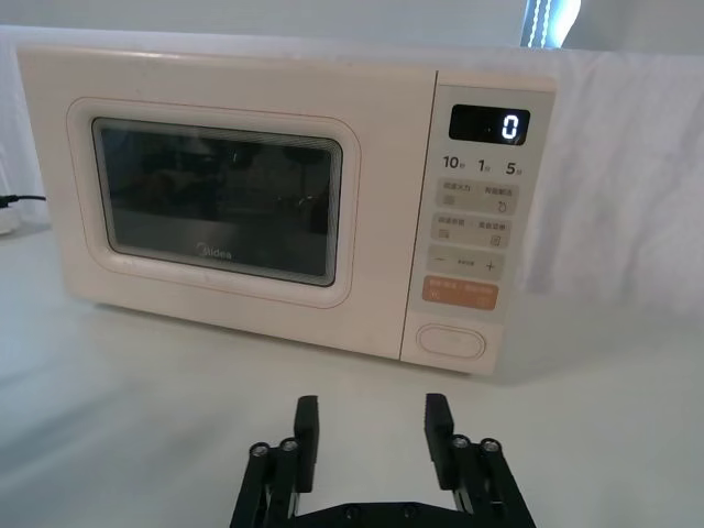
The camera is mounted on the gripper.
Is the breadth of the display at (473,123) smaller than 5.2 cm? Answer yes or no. yes
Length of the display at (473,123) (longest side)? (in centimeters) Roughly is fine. about 5 cm
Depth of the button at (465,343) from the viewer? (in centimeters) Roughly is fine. about 37 cm
